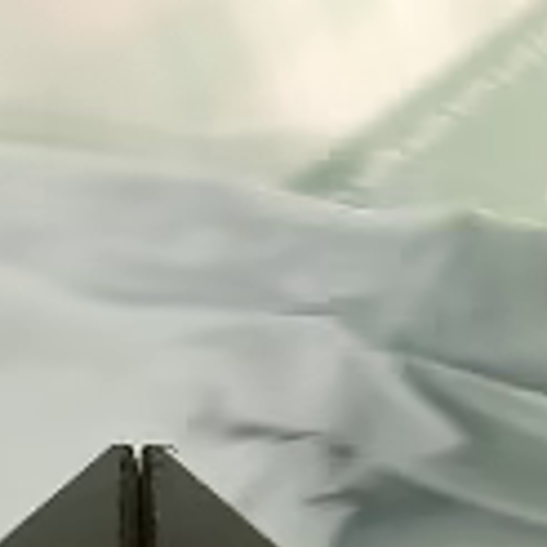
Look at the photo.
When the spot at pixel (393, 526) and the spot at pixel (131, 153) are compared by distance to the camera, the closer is the spot at pixel (131, 153).
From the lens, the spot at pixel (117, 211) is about 36.3 cm away.
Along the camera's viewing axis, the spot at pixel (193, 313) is 39.5 cm out.
